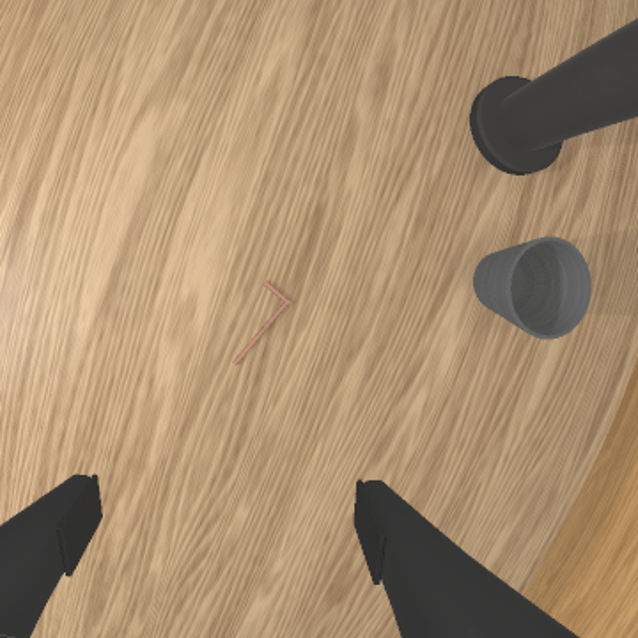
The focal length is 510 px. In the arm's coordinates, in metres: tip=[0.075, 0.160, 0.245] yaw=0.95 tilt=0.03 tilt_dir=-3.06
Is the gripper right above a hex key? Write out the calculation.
Hex key: at (268, 323)
Where the gripper would land: (254, 338)
Error right in the image ≈ 0.011 m
Error up in the image ≈ 0.013 m
Image right, in the arm's axes = (cos(yaw), sin(yaw)) = (cos(0.95), sin(0.95)) = (0.582, 0.813)
Image up, in the arm's axes = (-sin(yaw), cos(yaw)) = (-0.813, 0.582)
Move = error right × image right + error up × image up = 0.011 × (0.582, 0.813) + 0.013 × (-0.813, 0.582) = (-0.004, 0.017) m
New position = tip + move = (0.075, 0.160) + (-0.004, 0.017) = (0.071, 0.177) m
Length of the move = √((-0.004)² + 0.017²) = 0.017 m
Lined up (within 0.02 m)? 0.017 < 0.02, so yes
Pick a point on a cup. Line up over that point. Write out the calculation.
Cup: at (536, 286)
Where the gripper would land: (254, 338)
Error right in the image ≈ 0.242 m
Error up in the image ≈ 0.052 m
Image right, in the arm's axes = (cos(yaw), sin(yaw)) = (cos(0.95), sin(0.95)) = (0.582, 0.813)
Image up, in the arm's axes = (-sin(yaw), cos(yaw)) = (-0.813, 0.582)
Move = error right × image right + error up × image up = 0.242 × (0.582, 0.813) + 0.052 × (-0.813, 0.582) = (0.099, 0.227) m
New position = tip + move = (0.075, 0.160) + (0.099, 0.227) = (0.174, 0.387) m
Length of the move = √(0.099² + 0.227²) = 0.248 m
Lined up before the move (within 0.02 m)? 0.248 ≥ 0.02, so no
